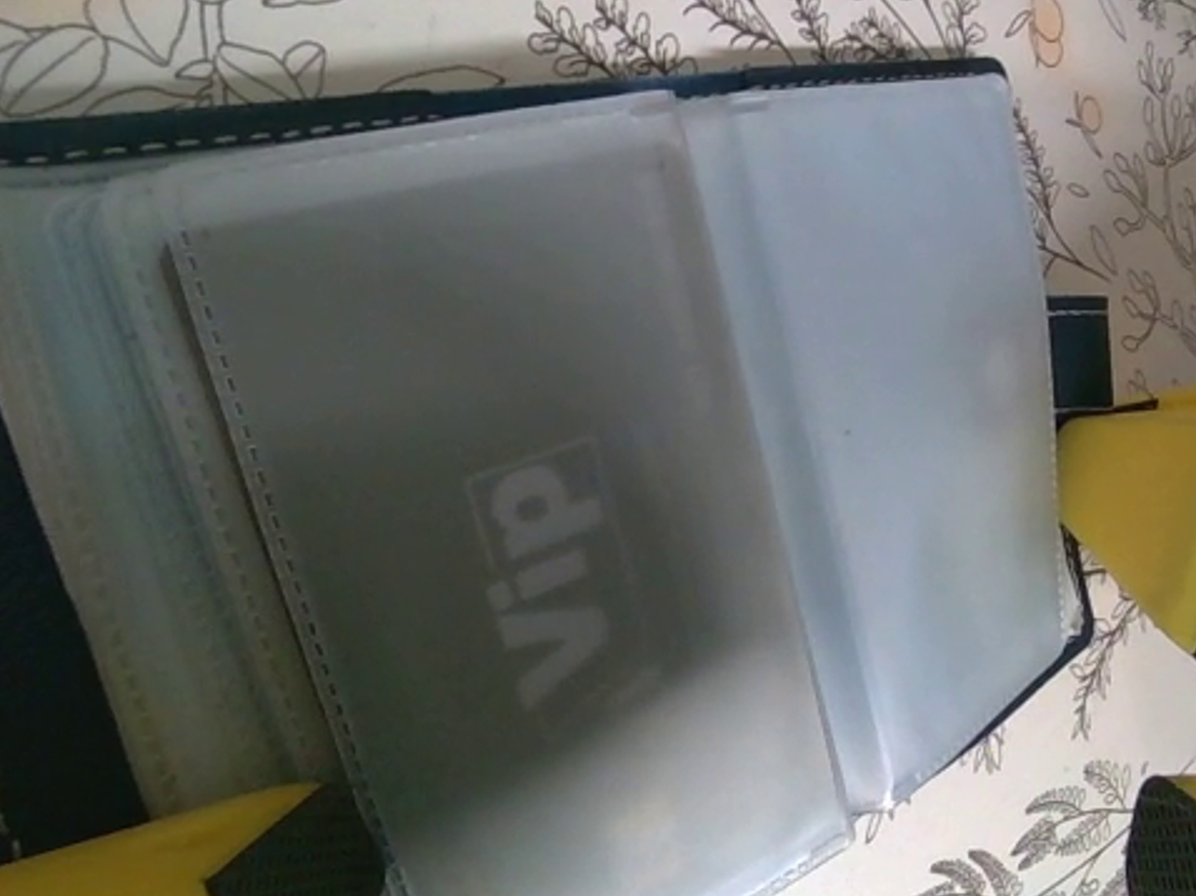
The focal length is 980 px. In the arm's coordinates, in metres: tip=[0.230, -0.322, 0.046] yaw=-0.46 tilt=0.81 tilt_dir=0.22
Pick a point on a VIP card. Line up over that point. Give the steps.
VIP card: at (544, 594)
Spot straight below the gripper: (635, 782)
Offset right in the image ≈ -0.011 m
Offset up in the image ≈ 0.022 m
Image right, in the arm's axes = (cos(yaw), sin(yaw)) = (cos(-0.46), sin(-0.46)) = (0.896, -0.444)
Image up, in the arm's axes = (-sin(yaw), cos(yaw)) = (0.444, 0.896)
Move = offset right · image right + offset up · image up = -0.011 · (0.896, -0.444) + 0.022 · (0.444, 0.896) = (0.000, 0.025) m
New position = tip + move = (0.230, -0.322) + (0.000, 0.025) = (0.230, -0.297) m
Length of the move = √(0.000² + 0.025²) = 0.025 m
Already lined up (within 0.02 m)? 0.025 ≥ 0.02, so no
